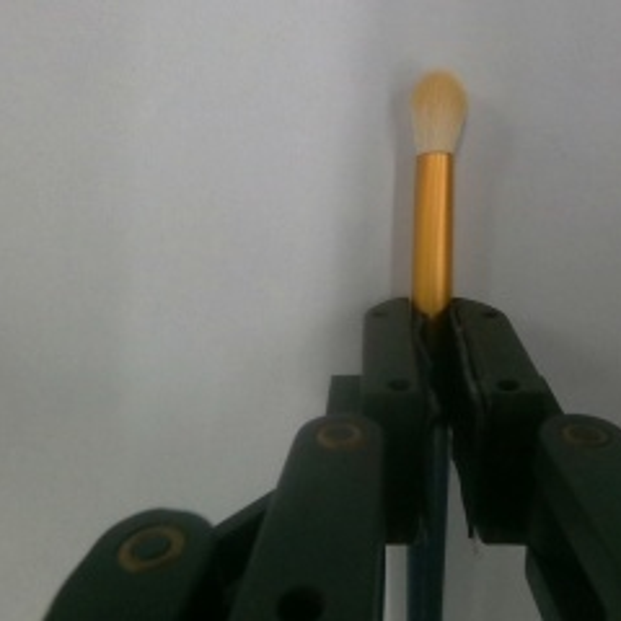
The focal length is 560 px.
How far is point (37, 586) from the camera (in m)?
0.11
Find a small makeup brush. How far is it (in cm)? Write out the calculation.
Location: (435, 97)
Endpoints: (438, 71), (438, 314)
Span in the image = 314 − 71 = 243 px
Real span ≈ 4.3 cm
Distance from the camera = focal length × real span / span in the image = 560 × 4.3 / 243 = 9.9 cm
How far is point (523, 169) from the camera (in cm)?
10.4
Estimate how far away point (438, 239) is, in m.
0.09
